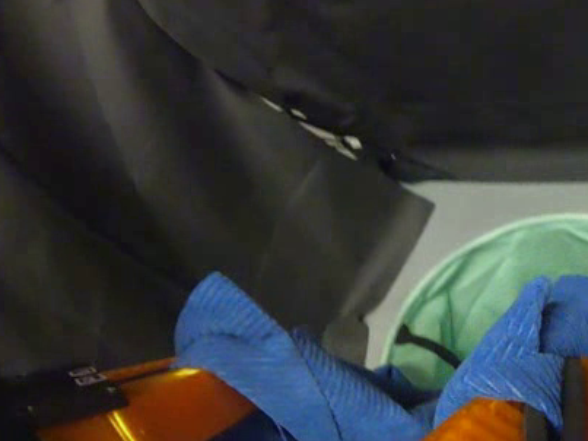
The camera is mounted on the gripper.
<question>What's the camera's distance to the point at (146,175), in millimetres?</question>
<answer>998 millimetres.</answer>
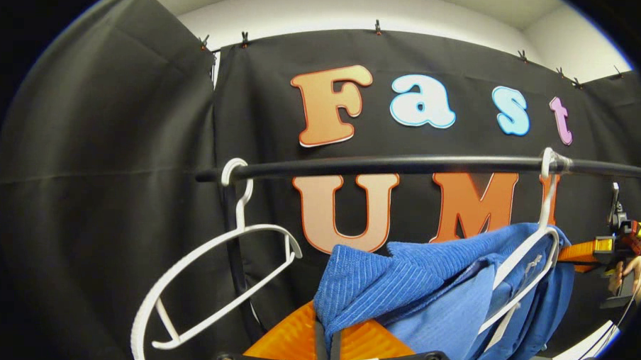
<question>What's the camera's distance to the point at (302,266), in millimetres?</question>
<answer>722 millimetres.</answer>
